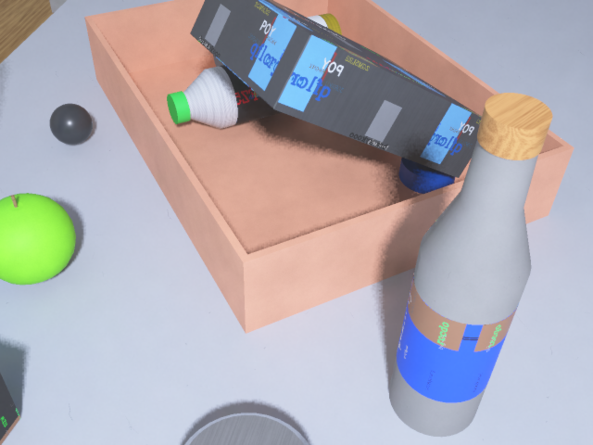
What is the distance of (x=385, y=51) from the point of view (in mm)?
746

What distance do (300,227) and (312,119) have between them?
0.125 m

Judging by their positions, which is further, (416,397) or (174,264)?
(174,264)

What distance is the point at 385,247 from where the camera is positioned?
511mm

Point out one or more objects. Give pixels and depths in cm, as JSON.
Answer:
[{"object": "box", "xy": [337, 82], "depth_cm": 47.2}, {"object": "bottle", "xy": [470, 274], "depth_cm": 34.0}]

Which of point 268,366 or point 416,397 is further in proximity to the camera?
point 268,366

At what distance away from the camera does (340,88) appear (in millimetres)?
476

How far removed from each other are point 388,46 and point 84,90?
1.110 ft

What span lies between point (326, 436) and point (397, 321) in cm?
11.3

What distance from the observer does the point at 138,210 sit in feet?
1.934

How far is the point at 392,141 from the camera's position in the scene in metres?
0.529

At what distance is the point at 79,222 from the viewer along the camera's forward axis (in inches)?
22.70

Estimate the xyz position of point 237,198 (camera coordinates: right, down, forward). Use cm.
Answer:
(-5.3, -2.1, 60.1)

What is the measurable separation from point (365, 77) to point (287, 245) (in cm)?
13.5

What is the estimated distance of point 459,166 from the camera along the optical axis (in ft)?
1.921

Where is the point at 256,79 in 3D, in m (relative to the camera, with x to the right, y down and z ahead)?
(-0.029, -0.103, 0.480)

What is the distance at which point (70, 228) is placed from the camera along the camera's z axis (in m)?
0.511

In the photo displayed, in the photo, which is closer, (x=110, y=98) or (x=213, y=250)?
(x=213, y=250)
